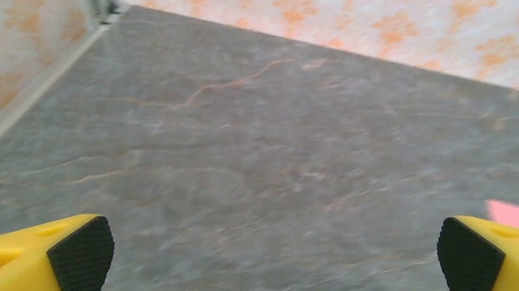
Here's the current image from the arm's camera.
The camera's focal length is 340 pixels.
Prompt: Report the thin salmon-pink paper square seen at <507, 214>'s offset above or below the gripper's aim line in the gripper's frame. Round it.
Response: The gripper's vertical error to the thin salmon-pink paper square seen at <507, 214>, expressed in its own frame, is 16 cm down.

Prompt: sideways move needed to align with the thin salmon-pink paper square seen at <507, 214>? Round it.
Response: Roughly 22 cm to the right for the thin salmon-pink paper square seen at <507, 214>.

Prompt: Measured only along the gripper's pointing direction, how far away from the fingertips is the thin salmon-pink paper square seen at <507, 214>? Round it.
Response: 18 cm along the approach axis.

